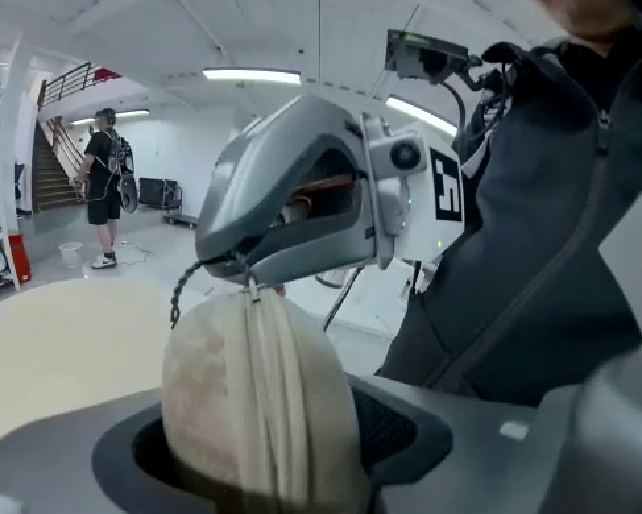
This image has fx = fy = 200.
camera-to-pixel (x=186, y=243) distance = 308 centimeters
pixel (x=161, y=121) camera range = 355 centimeters
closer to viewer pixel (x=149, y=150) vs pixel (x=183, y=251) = pixel (x=183, y=251)
